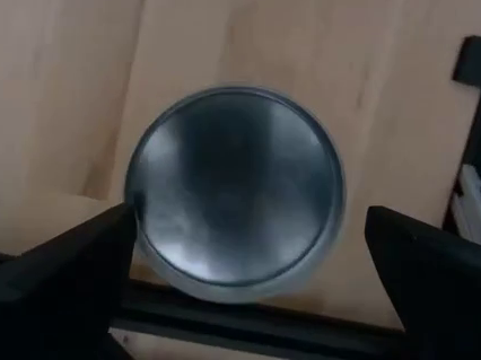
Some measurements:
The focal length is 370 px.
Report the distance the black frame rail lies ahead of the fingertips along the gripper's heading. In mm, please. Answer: about 64 mm
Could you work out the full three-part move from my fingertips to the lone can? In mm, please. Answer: left by 7 mm, up by 9 mm, forward by 5 mm
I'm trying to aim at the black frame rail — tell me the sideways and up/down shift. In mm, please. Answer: left by 5 mm, down by 106 mm
